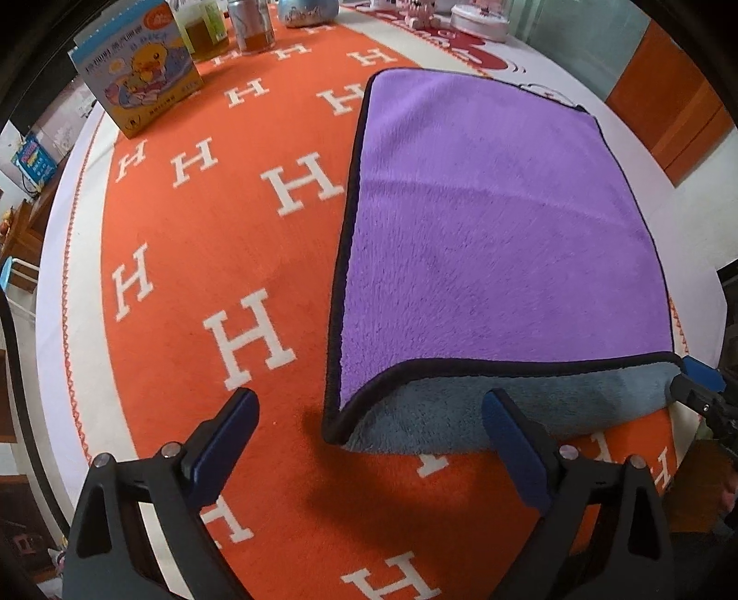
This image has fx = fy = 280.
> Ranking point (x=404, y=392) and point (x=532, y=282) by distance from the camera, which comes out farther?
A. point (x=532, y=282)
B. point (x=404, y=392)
A.
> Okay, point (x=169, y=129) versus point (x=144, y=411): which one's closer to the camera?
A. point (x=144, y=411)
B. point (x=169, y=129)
A.
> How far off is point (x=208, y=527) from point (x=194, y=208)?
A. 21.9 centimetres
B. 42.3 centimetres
A.
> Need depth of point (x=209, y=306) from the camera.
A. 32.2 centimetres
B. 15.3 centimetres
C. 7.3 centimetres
B.
